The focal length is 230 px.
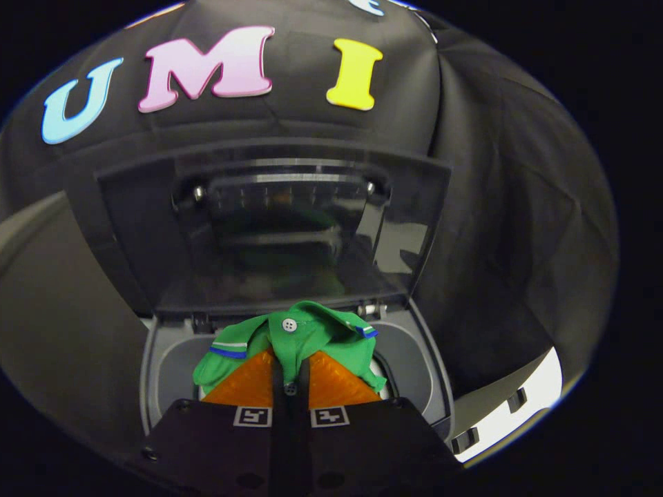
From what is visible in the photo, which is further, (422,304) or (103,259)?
(422,304)

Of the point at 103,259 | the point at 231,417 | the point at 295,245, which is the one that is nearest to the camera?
the point at 231,417

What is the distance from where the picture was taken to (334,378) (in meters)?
0.098

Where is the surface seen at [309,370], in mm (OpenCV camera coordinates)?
(-10, 75, 105)

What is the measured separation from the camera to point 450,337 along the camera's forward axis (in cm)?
79.6

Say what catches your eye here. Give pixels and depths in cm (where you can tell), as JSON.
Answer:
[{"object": "washing machine", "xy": [165, 366], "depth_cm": 17.3}, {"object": "green garment", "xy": [300, 338]}]

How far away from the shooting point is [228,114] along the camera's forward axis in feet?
1.452

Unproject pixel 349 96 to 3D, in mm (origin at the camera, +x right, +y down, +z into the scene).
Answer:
(76, -505, 516)

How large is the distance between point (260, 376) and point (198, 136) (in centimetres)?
62.9

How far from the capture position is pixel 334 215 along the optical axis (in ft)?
0.763

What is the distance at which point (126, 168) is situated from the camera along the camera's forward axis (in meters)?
0.128

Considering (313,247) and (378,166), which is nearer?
(378,166)

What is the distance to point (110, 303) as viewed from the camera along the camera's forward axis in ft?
0.565

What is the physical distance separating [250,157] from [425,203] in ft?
0.648

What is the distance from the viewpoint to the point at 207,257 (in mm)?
217

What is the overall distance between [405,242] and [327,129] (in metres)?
0.495

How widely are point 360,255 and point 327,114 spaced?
0.522 meters

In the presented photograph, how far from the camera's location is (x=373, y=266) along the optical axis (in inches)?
11.45
